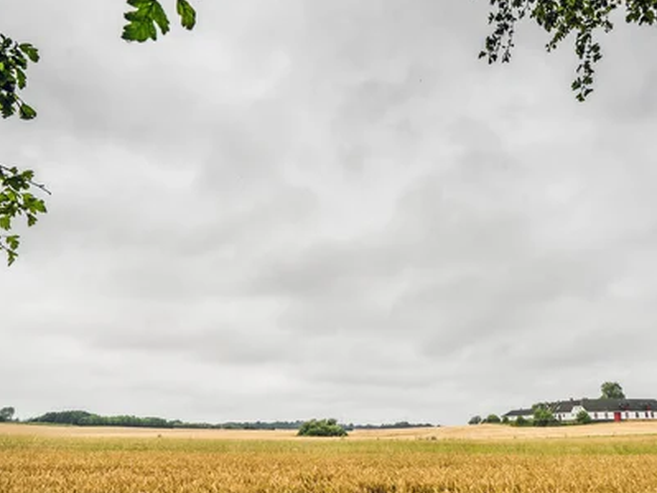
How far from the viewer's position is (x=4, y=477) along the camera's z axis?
7.89 metres

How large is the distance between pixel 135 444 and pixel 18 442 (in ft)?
21.4

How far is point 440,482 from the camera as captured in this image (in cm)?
610

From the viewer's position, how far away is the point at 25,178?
359cm

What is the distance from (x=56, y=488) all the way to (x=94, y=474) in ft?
9.98

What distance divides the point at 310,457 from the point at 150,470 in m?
7.71

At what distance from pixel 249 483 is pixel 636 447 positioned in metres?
28.4

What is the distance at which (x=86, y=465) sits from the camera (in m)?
11.1

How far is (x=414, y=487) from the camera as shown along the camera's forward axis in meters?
5.81

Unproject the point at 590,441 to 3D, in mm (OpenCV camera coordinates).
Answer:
(24025, 17742, 37388)

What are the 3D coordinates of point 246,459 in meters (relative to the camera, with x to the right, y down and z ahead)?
(-2.56, 6.96, 14.49)

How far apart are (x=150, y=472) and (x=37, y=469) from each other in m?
3.21

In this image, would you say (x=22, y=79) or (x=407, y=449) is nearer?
(x=22, y=79)

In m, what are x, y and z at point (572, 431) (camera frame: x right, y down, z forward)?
(37.21, 28.00, 62.42)

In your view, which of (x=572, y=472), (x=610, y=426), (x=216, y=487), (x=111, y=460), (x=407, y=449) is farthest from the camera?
(x=610, y=426)

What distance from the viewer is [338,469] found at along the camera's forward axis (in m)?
9.13

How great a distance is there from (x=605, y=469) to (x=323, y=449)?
1836 cm

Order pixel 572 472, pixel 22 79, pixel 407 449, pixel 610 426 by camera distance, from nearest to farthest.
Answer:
pixel 22 79, pixel 572 472, pixel 407 449, pixel 610 426

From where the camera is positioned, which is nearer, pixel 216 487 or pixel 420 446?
pixel 216 487

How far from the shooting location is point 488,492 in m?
4.92

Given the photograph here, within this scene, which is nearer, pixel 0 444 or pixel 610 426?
pixel 0 444

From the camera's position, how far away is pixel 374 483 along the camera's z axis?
229 inches

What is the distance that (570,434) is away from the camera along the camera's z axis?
176ft
